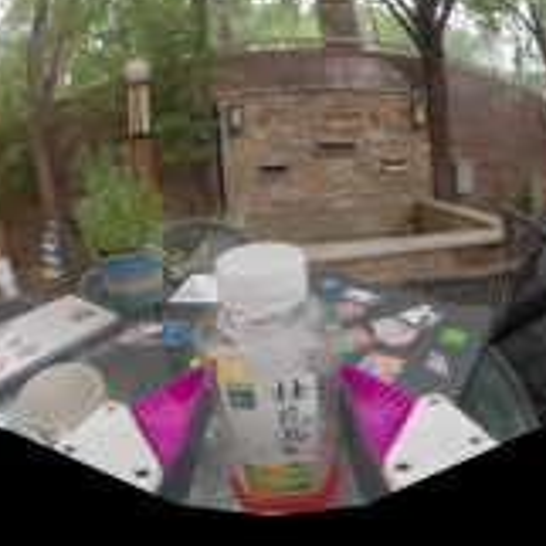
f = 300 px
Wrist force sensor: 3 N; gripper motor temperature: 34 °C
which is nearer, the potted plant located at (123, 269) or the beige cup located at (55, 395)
beige cup
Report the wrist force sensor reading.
The wrist force sensor reads 3 N.
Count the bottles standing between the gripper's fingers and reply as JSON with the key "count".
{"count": 1}
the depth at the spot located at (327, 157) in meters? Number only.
3.21
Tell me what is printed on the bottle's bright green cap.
The bottle's cap is white, not bright green, and no printing can be made out on it.
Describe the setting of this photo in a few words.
An outdoor patio or garden
